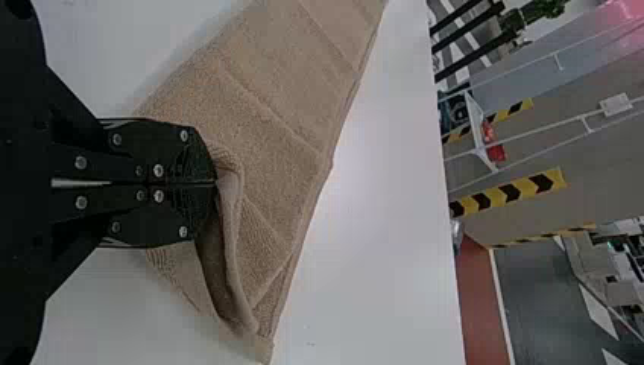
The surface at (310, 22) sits 436mm from the camera.
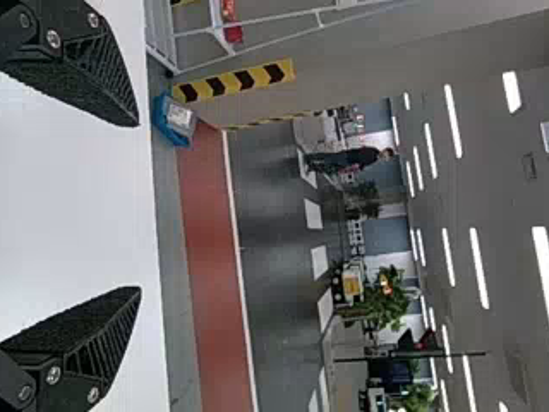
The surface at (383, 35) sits 2055mm from the camera.
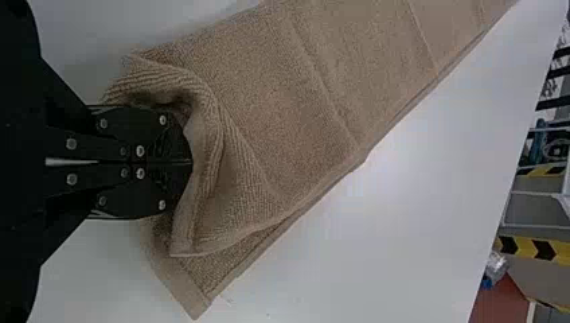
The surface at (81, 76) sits 178mm from the camera.
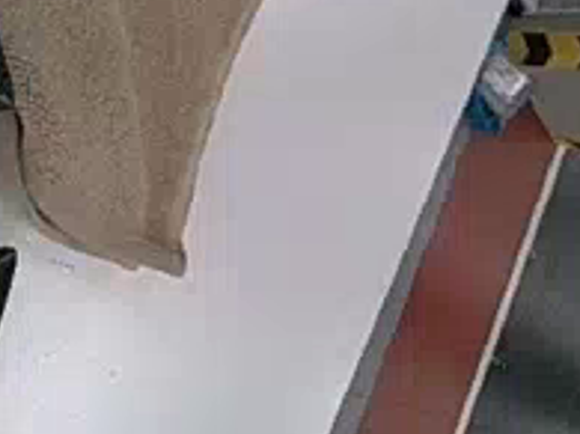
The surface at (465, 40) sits 496mm from the camera.
